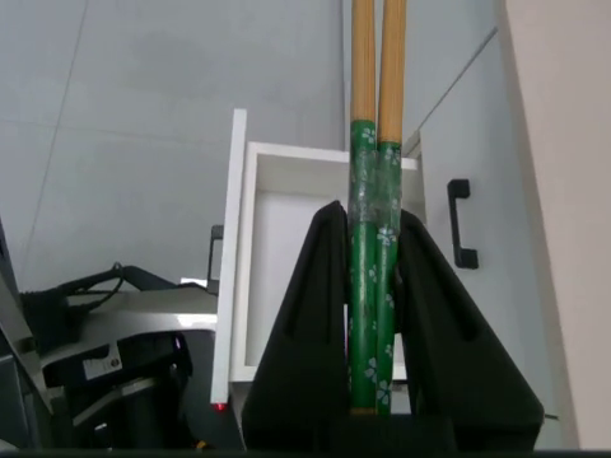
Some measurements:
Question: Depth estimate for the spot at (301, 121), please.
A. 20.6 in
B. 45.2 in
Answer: B

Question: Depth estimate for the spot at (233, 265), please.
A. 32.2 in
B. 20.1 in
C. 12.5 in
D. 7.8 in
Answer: B

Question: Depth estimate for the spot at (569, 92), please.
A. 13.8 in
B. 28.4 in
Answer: A

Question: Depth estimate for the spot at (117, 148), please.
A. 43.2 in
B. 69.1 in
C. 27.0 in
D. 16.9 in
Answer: A

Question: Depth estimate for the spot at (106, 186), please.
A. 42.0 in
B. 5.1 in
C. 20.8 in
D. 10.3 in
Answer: A

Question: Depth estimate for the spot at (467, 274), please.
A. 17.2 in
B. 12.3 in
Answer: A

